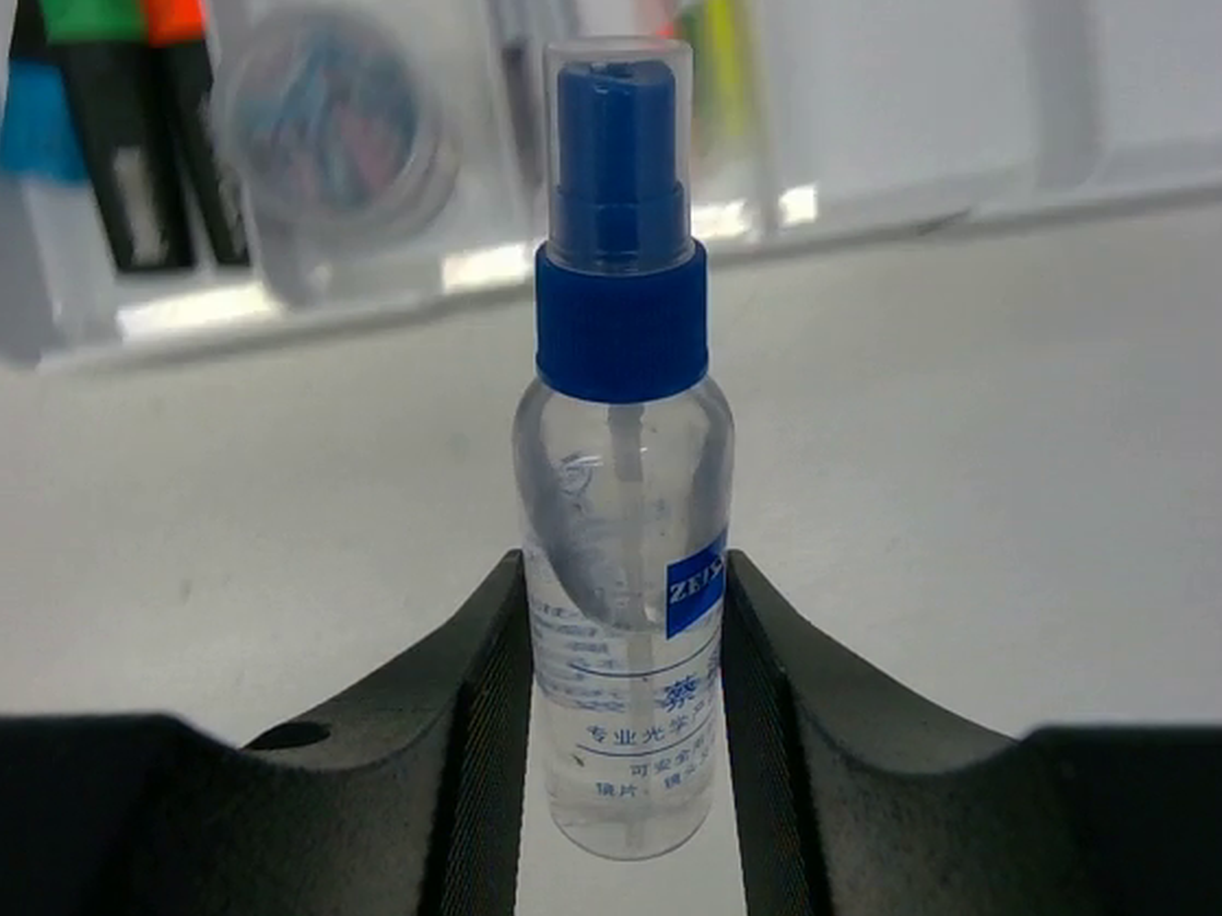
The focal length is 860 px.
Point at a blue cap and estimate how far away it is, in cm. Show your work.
Pixel: (624, 269)
Endpoints: (552, 223), (688, 220)
Apparent size = sqrt((688 - 552)^2 + (223 - 220)^2) = 136 px
Physical size ≈ 1.7 cm
Depth = focal length * physical size / apparent size = 860 * 1.7 / 136 = 10.8 cm
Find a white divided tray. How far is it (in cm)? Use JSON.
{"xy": [987, 62], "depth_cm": 29.6}
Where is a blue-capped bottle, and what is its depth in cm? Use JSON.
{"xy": [624, 423], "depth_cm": 11.4}
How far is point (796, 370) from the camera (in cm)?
30.9
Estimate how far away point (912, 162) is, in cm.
29.8
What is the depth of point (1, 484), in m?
0.30
